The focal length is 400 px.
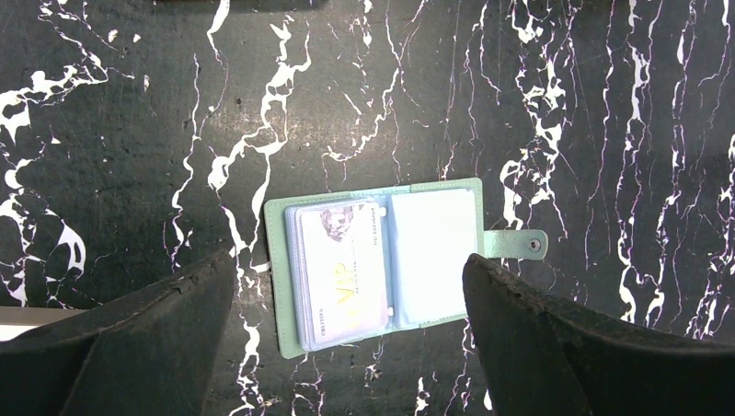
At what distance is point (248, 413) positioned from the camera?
0.253m

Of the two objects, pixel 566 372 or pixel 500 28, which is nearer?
pixel 566 372

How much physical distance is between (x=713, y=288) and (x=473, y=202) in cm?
33.0

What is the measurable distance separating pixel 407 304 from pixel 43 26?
0.266m

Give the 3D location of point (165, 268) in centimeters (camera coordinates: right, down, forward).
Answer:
(-12.0, 3.6, 23.0)

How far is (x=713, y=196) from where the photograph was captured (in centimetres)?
41.5

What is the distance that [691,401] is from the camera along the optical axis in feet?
0.175

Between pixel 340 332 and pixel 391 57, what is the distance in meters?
0.188

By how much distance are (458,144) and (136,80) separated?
0.703ft

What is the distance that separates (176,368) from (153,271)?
15.1 centimetres

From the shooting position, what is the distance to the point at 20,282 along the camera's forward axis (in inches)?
8.01

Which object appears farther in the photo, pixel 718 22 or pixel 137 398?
pixel 718 22

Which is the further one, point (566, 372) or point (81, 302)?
point (81, 302)

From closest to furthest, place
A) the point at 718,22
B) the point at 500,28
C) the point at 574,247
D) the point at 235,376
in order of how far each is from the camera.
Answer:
the point at 235,376, the point at 500,28, the point at 574,247, the point at 718,22

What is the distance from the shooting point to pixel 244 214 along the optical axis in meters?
0.245

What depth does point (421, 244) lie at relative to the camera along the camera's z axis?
0.278m

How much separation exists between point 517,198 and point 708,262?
0.262 meters

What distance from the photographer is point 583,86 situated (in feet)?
1.117

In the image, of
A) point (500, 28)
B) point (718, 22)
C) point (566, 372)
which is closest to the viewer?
point (566, 372)

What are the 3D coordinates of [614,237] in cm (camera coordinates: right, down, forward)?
(22.4, 2.7, 36.6)

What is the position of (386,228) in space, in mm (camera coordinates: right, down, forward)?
(13, 14, 270)

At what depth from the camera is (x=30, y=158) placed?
202 mm

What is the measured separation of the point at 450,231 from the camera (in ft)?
0.938
